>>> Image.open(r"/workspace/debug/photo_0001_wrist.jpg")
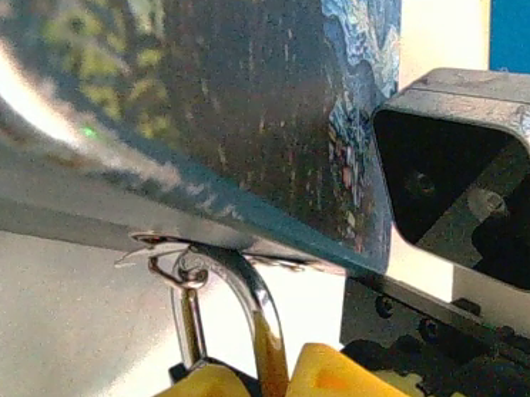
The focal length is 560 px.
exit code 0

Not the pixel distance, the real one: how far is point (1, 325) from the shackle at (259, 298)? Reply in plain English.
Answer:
Somewhere around 6.6 centimeters.
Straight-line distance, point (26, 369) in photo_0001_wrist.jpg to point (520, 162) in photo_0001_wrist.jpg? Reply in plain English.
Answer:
That's roughly 11.7 centimeters.
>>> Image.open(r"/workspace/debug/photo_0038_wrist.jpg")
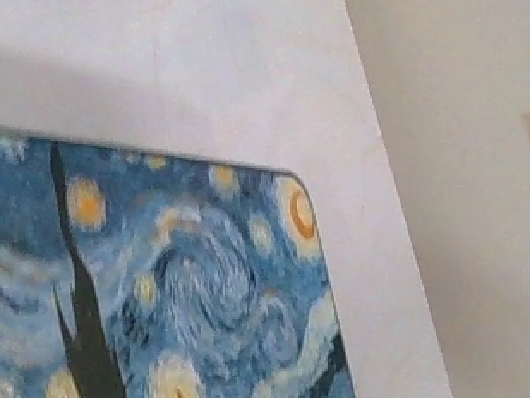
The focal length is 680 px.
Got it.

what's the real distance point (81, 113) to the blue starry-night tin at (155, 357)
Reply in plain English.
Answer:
About 14.8 centimeters.
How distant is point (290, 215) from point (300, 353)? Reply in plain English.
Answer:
Somewhere around 5.2 centimeters.
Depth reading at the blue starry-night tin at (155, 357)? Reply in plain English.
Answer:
It's 16.8 centimeters away.
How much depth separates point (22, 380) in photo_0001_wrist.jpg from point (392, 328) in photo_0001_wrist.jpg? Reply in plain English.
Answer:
That's about 4.0 centimeters.
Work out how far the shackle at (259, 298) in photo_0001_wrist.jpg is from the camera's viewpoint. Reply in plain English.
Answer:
It's about 9.0 centimeters away.
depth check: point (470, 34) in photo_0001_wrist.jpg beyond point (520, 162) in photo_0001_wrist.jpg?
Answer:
Yes.
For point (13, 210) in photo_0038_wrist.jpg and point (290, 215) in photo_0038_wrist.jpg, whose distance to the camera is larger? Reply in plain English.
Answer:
Point (290, 215) in photo_0038_wrist.jpg lies farther out.
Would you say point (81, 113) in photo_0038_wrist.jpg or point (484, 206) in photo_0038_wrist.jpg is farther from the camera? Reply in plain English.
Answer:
point (484, 206) in photo_0038_wrist.jpg
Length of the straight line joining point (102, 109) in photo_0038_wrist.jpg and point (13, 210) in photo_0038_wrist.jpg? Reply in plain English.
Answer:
About 16.3 centimeters.
